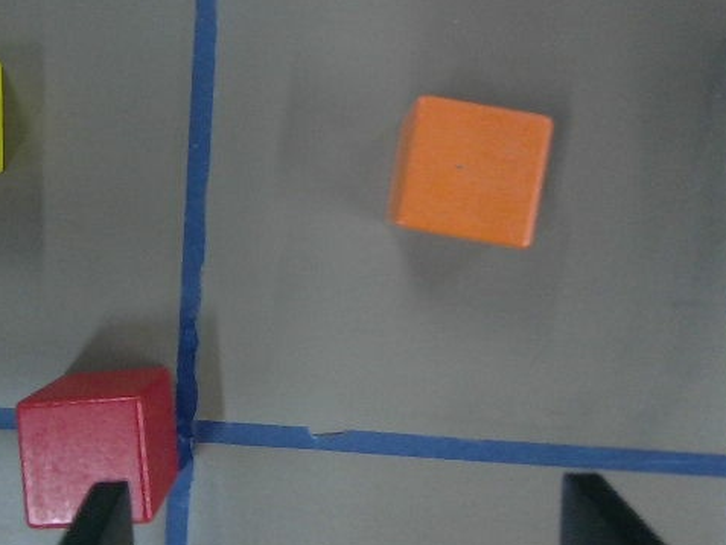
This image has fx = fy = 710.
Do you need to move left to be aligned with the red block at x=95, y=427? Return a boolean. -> True
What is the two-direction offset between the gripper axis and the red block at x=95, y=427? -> Left: 85 mm, down: 25 mm.
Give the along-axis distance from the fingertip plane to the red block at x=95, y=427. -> 102 mm.
